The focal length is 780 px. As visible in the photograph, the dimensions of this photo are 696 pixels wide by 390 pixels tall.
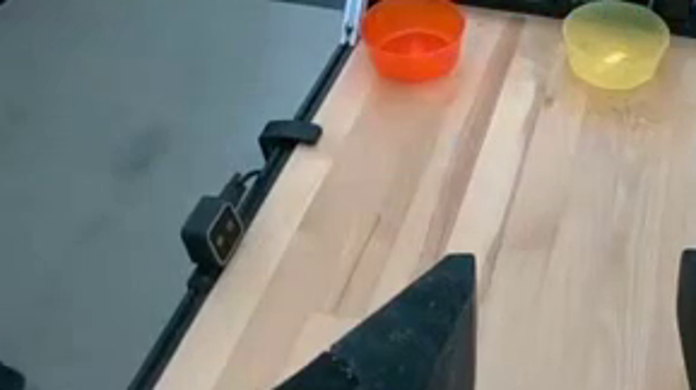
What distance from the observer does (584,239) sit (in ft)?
2.206

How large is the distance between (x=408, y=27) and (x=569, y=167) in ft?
0.853

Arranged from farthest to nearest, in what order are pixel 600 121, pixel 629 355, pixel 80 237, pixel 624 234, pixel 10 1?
pixel 10 1 → pixel 80 237 → pixel 600 121 → pixel 624 234 → pixel 629 355

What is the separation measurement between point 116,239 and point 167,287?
0.644ft

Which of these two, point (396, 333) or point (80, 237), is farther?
point (80, 237)

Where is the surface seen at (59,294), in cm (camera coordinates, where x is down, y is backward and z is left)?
(20.2, -175.7, 58.1)

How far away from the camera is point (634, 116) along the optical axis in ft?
2.513

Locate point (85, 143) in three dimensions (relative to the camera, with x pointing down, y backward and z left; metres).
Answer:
(-0.132, -2.062, 0.630)

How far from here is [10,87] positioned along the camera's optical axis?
2.242m

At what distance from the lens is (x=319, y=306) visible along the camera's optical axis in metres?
0.656

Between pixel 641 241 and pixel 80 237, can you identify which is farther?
pixel 80 237

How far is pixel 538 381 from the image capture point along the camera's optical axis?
593 millimetres

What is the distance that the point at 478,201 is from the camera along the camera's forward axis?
718 mm

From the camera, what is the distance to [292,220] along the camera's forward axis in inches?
28.42

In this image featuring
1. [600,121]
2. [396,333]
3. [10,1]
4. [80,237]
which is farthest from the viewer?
[10,1]

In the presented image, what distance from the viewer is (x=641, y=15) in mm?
818

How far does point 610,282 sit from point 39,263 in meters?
1.466

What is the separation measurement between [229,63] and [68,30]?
521 millimetres

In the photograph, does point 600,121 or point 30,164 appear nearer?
point 600,121

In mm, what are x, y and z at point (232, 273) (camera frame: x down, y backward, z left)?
(65, -689, 93)

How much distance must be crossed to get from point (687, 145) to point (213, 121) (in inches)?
58.86

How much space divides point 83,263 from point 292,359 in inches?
50.58

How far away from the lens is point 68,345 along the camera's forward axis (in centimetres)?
166.6
